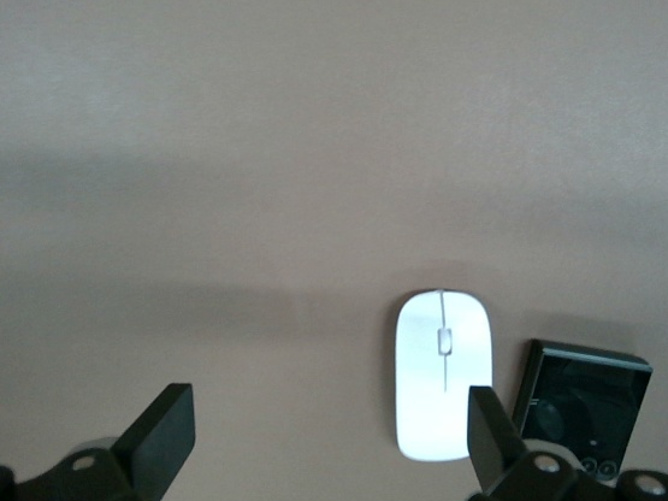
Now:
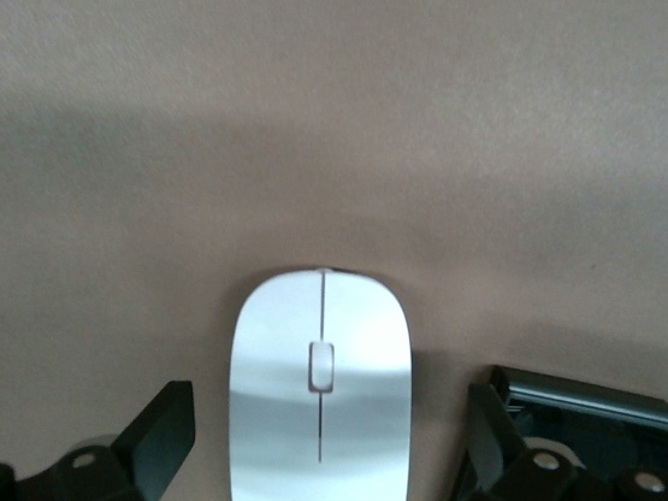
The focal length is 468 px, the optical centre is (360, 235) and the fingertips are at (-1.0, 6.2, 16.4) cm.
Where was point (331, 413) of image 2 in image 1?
[451, 366]
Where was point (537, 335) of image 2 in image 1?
[556, 320]
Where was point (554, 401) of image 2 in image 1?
[568, 356]
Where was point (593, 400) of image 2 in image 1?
[591, 354]
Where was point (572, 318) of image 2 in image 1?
[576, 310]
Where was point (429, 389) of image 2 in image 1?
[498, 353]
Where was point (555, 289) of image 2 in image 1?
[565, 294]
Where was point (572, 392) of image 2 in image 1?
[578, 351]
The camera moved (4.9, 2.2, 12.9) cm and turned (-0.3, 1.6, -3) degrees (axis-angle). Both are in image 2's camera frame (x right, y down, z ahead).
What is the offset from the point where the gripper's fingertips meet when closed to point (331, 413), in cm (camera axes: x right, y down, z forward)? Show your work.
Same point in image 1: (451, 366)
Lens distortion: small
Without the rotation = (451, 366) rotated by (0.3, -1.6, 3) degrees = (431, 367)
Parallax in x = 431 − 331 = 100 px
Pixels from centre = 431 − 360 = 71 px
Depth = (focal length × move right − pixels from centre × move ahead) / parallax = (468 × 4.9 − 71 × 12.9) / 100 = (2293.2 − 915.9) / 100 = 1377.3 / 100 = 13.8 cm
Right of the camera = (x − centre x) × depth / focal length = (331 − 360) × 13.8 / 468 = -0.9 cm
Down from the camera = (y − centre y) × depth / focal length = (413 − 235) × 13.8 / 468 = 5.2 cm
From the fingertips = (right, down, depth) − fingertips = (-0.9, 5.2, 13.8) − (-1.0, 6.2, 16.4) = (0.1, -1.0, -2.6) cm
Between the fingers? maybe
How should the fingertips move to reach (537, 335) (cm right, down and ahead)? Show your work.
Same point in image 1: (556, 320)
Lens distortion: small
Without the rotation = (556, 320) rotated by (0.3, -1.6, 3) degrees = (536, 326)
Parallax in y = 326 − 335 = -9 px, too small to triangulate
Depth ≈ 16.1 cm
Right of the camera = (x − centre x) × depth / focal length = (537 − 360) × 16.1 / 468 = 6.1 cm
Down from the camera = (y − centre y) × depth / focal length = (335 − 235) × 16.1 / 468 = 3.4 cm
From the fingertips = (right, down, depth) − fingertips = (6.1, 3.4, 16.1) − (-1.0, 6.2, 16.4) = (7.1, -2.8, -0.3) cm
Between the fingers? no
